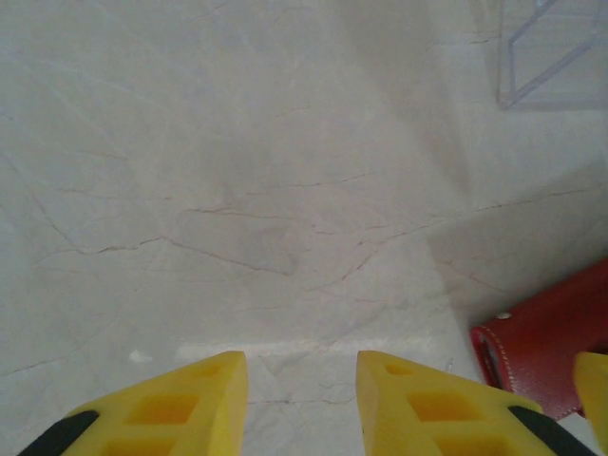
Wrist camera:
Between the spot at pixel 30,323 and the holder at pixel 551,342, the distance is 10 inches.
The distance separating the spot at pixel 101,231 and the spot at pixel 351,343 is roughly 5 inches.
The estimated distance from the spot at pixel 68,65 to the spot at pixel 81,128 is 1 inch.
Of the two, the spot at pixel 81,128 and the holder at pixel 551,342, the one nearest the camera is the spot at pixel 81,128.
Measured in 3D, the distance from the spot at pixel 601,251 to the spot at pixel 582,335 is 2 inches.
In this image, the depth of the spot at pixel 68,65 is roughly 6 inches.
